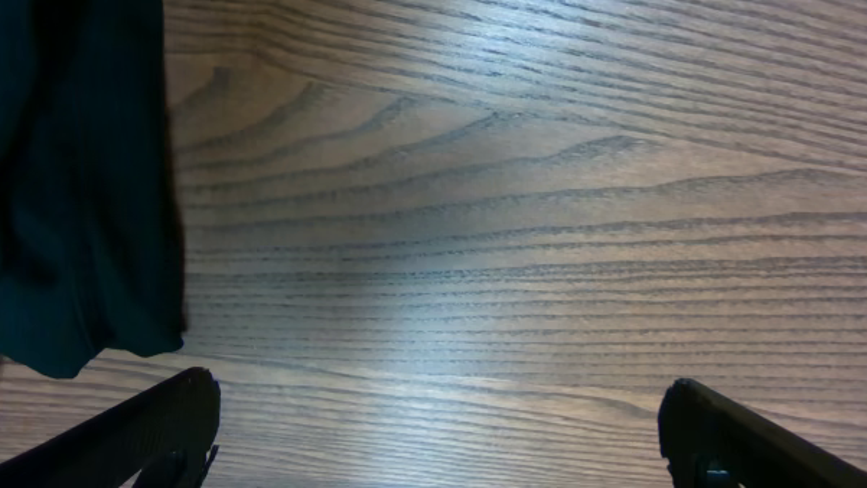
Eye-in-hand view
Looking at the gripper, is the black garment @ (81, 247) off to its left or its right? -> left
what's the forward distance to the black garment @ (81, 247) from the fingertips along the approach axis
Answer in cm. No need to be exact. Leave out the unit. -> 6
